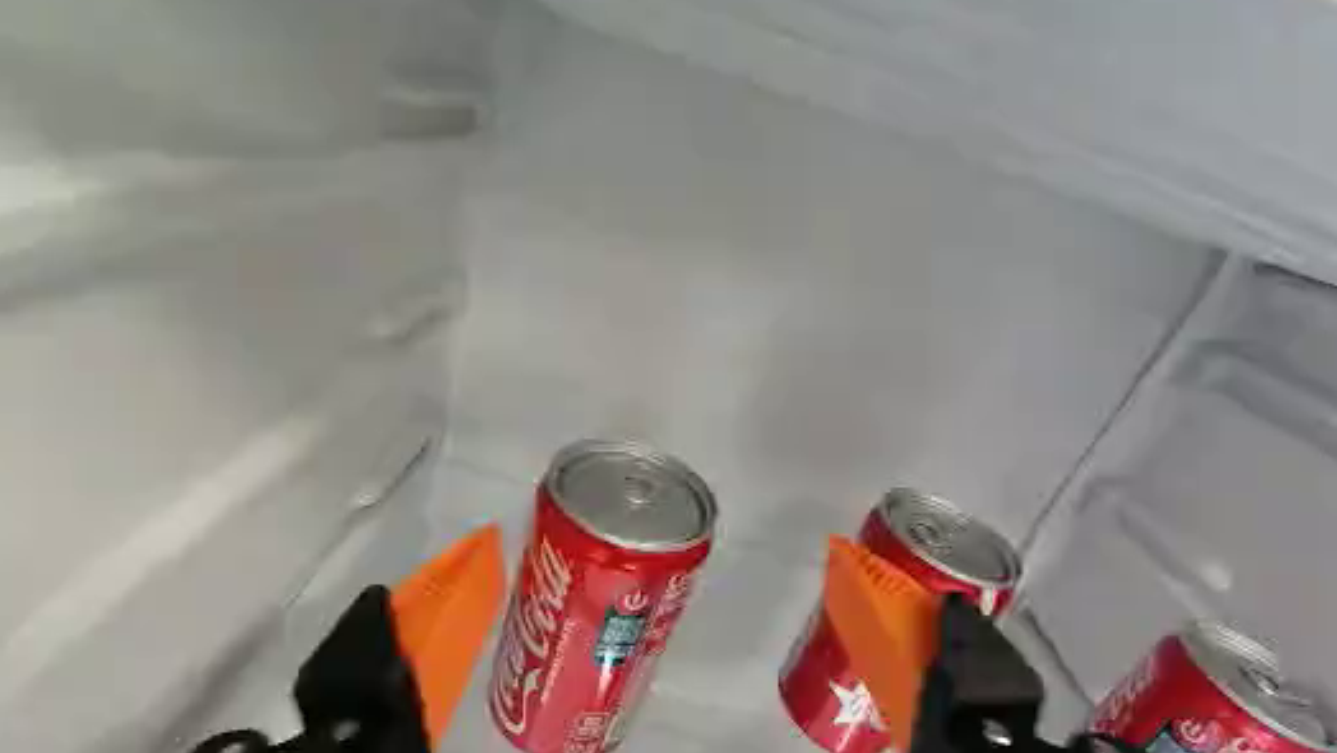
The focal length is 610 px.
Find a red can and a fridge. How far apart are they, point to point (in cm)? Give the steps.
Red can: pixel (621, 539), depth ≈ 17.1 cm
Fridge: pixel (315, 156), depth ≈ 16.6 cm
Offset in the image plane ≈ 13.5 cm
Depth offset = 17.1 - 16.6 = 0.5 cm
Straight-line distance = √(offset in the image plane² + depth offset²) = √(13.5² + 0.5²) = 13.5 cm
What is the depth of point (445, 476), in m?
0.37
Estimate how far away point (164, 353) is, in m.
0.14
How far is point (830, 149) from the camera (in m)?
0.28
